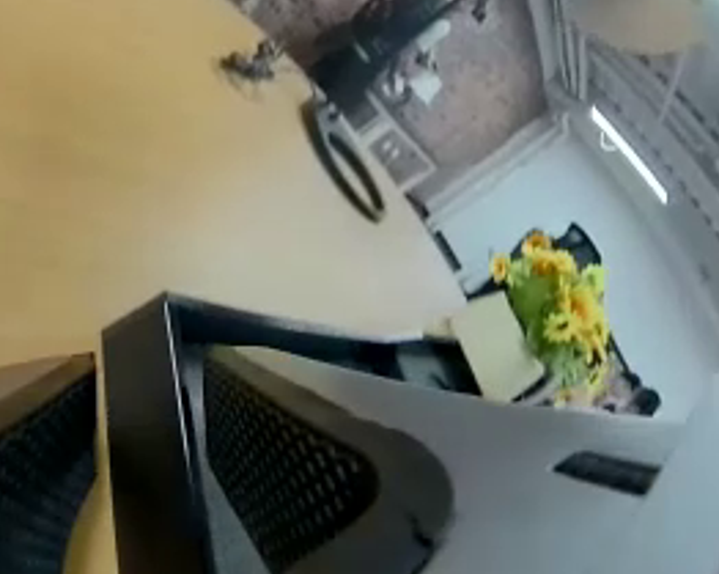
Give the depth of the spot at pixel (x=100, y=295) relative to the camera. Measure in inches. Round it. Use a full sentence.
From the viewpoint of this photo, the spot at pixel (x=100, y=295) is 5 inches away.
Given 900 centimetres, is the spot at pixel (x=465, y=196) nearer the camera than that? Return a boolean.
True
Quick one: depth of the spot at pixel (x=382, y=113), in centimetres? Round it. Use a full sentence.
Relative to the camera, the spot at pixel (x=382, y=113) sits at a depth of 273 centimetres.
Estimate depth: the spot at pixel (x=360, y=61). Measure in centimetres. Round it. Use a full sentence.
The spot at pixel (x=360, y=61) sits 242 centimetres from the camera.
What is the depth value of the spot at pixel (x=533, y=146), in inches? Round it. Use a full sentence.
From where the picture was taken, the spot at pixel (x=533, y=146) is about 216 inches away.
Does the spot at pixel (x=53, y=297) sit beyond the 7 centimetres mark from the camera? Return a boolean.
True
